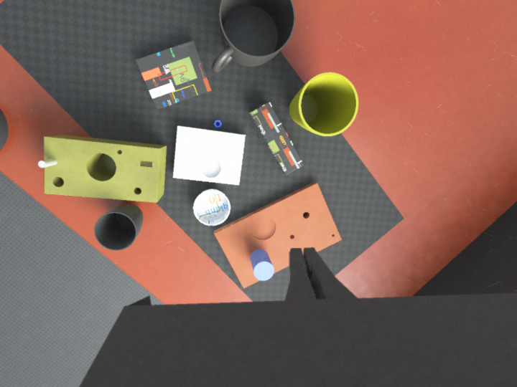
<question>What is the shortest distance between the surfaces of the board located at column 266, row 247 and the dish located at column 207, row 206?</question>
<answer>0.5in</answer>
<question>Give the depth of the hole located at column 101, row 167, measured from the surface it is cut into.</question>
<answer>1.6in</answer>
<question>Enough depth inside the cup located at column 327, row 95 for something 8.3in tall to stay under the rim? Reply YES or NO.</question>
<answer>NO</answer>
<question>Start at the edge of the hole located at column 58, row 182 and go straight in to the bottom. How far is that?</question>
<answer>0.8in</answer>
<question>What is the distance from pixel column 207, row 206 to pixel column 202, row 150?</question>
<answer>3.4in</answer>
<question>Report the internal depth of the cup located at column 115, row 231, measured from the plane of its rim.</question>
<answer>2.7in</answer>
